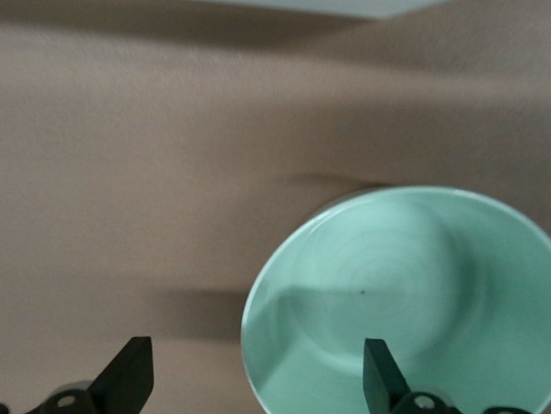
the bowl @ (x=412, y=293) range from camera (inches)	7.1
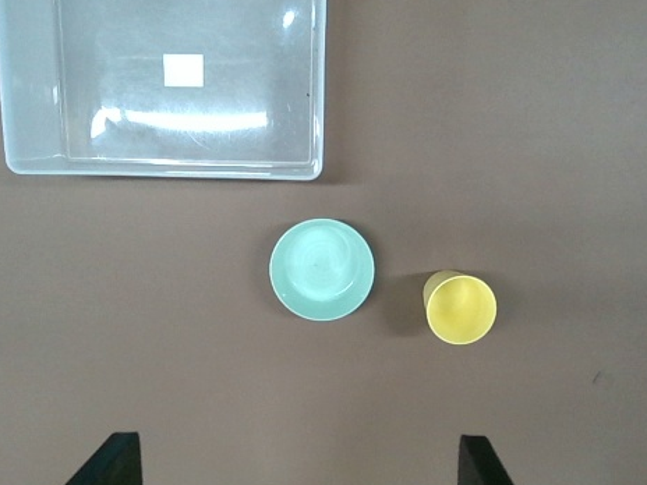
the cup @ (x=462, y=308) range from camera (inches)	24.9
